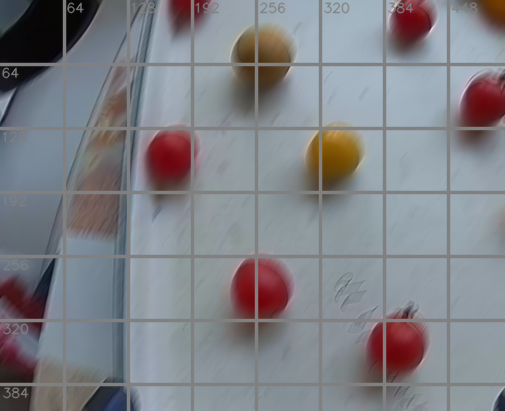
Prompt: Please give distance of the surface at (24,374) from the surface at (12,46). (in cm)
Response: 46.2 centimeters.

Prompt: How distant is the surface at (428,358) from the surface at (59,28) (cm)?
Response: 62.0 centimeters.

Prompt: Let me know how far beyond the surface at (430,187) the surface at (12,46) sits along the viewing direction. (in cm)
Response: 40.9 centimeters.

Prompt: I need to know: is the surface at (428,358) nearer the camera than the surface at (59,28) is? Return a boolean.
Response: True

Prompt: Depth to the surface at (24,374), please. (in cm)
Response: 55.1 centimeters.

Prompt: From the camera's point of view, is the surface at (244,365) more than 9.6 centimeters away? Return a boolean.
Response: True

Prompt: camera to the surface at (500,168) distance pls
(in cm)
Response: 19.1 centimeters.

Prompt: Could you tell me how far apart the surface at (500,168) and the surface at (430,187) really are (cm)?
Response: 3.7 centimeters.

